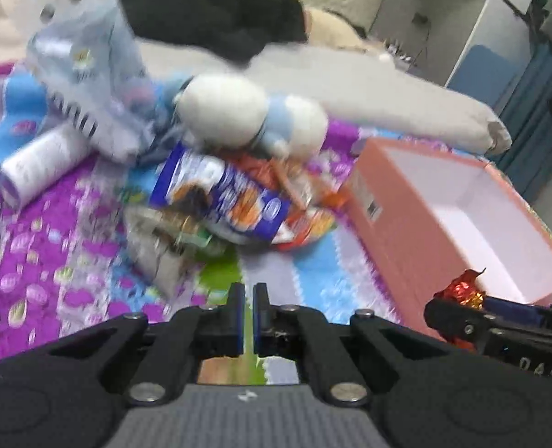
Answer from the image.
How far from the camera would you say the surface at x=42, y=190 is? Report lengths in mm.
The surface at x=42, y=190 sits about 329 mm away.
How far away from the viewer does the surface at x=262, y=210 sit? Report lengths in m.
0.378 m, roughly.
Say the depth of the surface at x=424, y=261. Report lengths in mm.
It's roughly 344 mm from the lens.
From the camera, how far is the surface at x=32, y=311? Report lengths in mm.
Estimated at 232 mm.
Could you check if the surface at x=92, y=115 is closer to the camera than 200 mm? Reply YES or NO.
NO.
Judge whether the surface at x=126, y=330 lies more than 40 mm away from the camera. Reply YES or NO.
YES.
